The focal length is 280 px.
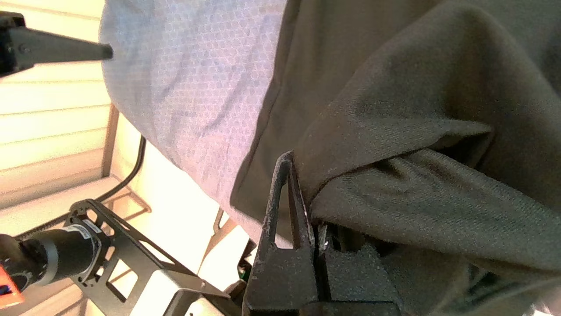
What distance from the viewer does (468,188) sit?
119 millimetres

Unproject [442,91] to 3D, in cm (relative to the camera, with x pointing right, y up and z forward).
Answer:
(8.0, 3.3, 13.9)

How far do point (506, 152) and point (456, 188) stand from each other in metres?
0.033

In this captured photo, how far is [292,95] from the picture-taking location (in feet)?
0.647

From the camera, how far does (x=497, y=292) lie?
0.131 meters

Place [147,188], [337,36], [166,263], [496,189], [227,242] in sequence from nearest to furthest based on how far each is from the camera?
[496,189] → [337,36] → [166,263] → [227,242] → [147,188]

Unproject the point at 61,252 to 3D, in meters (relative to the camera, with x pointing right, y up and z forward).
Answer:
(-0.343, -0.146, 0.440)

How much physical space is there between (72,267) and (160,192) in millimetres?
884

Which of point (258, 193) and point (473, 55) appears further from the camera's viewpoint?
point (258, 193)

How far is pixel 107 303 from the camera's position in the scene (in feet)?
1.587

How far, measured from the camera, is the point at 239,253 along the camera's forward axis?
0.810 meters

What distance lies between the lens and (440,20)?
0.130 metres

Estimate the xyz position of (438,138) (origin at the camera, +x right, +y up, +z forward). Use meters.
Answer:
(0.074, 0.010, 0.131)

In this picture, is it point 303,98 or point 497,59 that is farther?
point 303,98

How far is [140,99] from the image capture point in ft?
1.127

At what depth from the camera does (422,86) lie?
13.8 centimetres

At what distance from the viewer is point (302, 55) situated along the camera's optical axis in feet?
0.641

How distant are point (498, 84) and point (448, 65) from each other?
2.2 cm

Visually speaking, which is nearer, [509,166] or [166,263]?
[509,166]

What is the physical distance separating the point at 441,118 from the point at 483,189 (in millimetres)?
40

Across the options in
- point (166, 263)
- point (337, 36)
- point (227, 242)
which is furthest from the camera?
point (227, 242)

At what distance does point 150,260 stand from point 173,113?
0.290 metres

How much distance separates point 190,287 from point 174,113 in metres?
0.299
